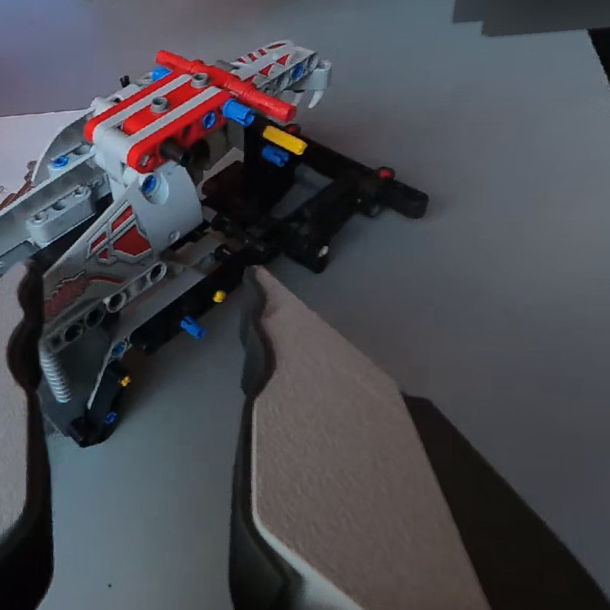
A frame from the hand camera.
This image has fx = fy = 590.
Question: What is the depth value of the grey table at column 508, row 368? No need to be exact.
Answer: 9 in

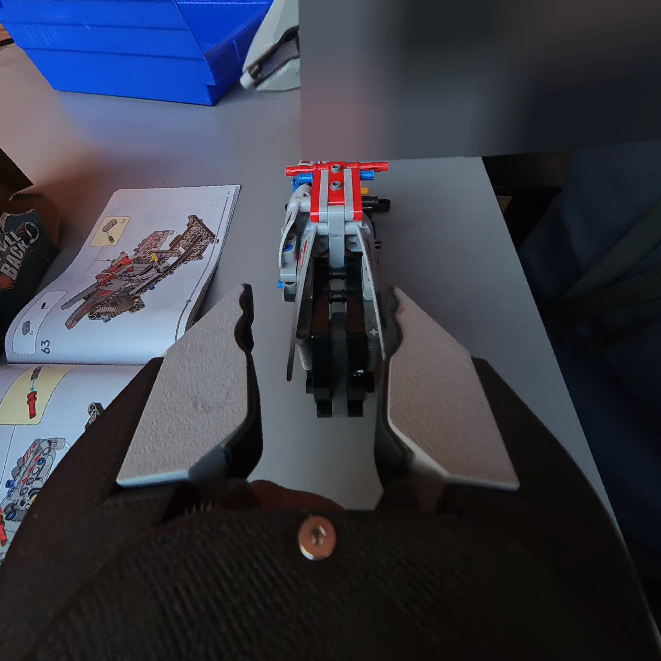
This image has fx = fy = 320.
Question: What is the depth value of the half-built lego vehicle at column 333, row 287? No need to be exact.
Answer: 6 in

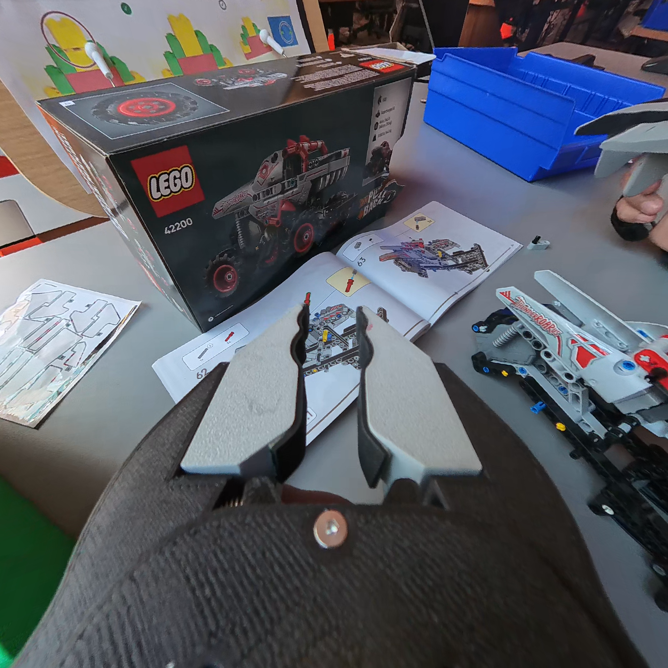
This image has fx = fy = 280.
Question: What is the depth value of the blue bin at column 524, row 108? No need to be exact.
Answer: 15 in

